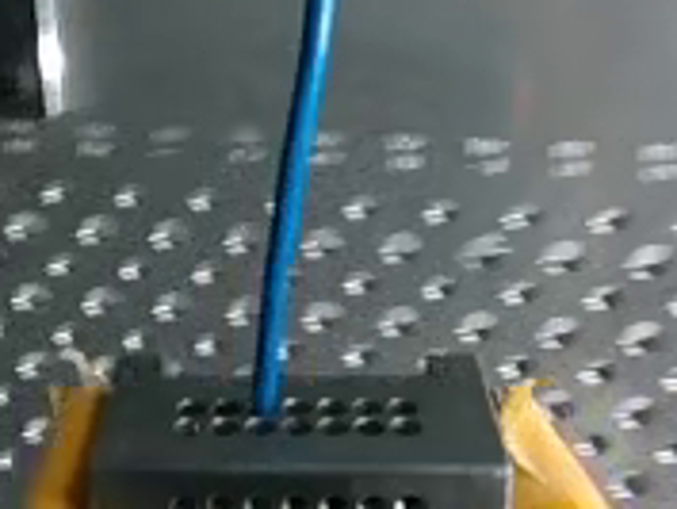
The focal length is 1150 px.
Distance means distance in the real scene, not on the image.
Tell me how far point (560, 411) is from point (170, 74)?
0.435 feet

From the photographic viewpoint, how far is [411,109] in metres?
0.281

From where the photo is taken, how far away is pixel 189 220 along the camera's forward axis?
0.297 metres

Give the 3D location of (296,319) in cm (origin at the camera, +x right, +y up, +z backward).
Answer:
(-1.1, -1.7, -30.1)

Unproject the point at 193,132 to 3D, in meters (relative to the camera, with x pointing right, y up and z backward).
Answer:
(-0.037, 0.031, -0.289)

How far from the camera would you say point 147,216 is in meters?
0.298

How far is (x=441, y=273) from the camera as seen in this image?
29.3 cm

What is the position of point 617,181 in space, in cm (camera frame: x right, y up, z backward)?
(6.7, 1.7, -28.1)

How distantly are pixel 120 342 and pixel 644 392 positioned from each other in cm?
13.7

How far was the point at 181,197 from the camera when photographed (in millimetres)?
295

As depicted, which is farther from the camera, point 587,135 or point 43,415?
point 43,415

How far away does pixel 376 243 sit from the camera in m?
0.292

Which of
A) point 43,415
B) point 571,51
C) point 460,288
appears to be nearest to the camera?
point 571,51

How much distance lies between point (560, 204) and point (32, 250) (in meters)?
0.138

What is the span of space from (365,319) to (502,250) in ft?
0.130

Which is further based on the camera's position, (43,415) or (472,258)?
(43,415)

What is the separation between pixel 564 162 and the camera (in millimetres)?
281

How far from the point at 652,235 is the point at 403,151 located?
0.208 feet

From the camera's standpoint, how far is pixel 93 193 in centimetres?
29.8

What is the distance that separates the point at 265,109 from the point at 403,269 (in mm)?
54

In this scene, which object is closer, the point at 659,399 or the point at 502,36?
the point at 502,36

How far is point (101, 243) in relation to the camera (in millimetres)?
302

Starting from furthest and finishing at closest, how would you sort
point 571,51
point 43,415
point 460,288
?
point 43,415 → point 460,288 → point 571,51
